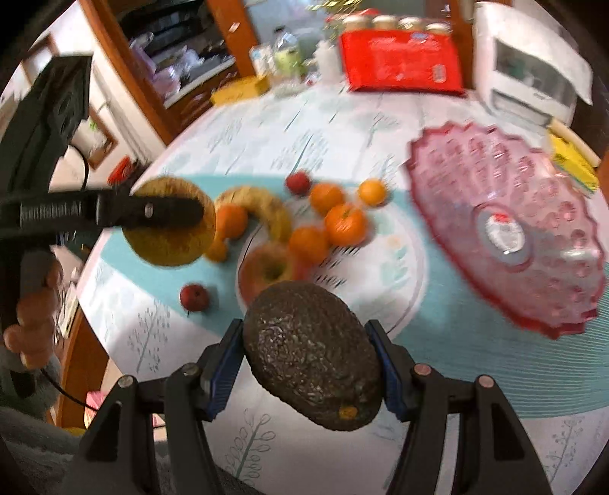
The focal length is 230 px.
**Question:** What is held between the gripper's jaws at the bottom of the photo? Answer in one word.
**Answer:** Avocado

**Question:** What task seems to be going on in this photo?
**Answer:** Someone seems to be using hand-held grippers to pick up fruit from a table, perhaps to put it in the bowl.

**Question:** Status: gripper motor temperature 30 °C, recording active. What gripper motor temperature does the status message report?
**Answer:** The status message reports a gripper motor temperature of 30 °C.

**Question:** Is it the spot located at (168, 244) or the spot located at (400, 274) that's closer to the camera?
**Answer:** The spot located at (168, 244) and the spot located at (400, 274) differ in depth, and the closer of them is the spot located at (168, 244).

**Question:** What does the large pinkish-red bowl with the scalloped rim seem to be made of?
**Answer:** It seems to be made of tinted glass or clear plastic.

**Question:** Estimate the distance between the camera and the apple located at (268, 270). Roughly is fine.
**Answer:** From where the picture was taken, the apple located at (268, 270) is about 18 centimetres away.

